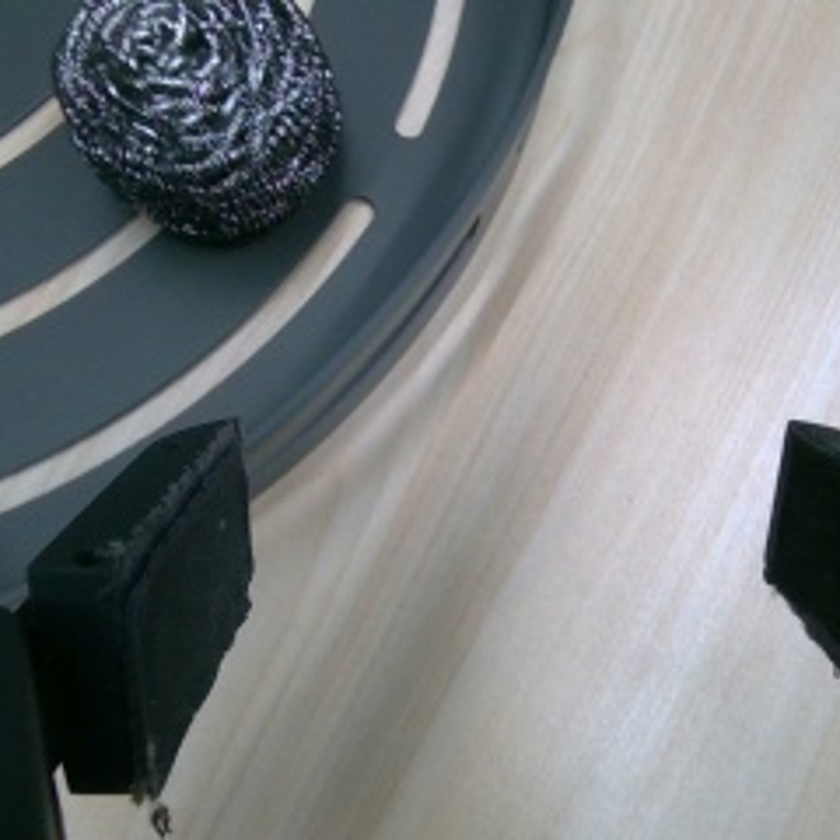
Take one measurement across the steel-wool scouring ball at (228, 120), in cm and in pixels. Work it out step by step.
Actual size ≈ 5.7 cm
Endpoints: (68, 120), (337, 120)
Size in the image = 337 - 68 = 269 px
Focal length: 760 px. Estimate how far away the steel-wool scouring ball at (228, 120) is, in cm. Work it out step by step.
Distance from the camera = focal length × actual size / size in the image = 760 × 5.7 / 269 = 16.1 cm
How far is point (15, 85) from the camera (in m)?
0.198
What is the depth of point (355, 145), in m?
0.199
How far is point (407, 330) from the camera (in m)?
0.189
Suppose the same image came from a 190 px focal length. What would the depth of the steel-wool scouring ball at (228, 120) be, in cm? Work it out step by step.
Distance from the camera = focal length × actual size / size in the image = 190 × 5.7 / 269 = 4.0 cm
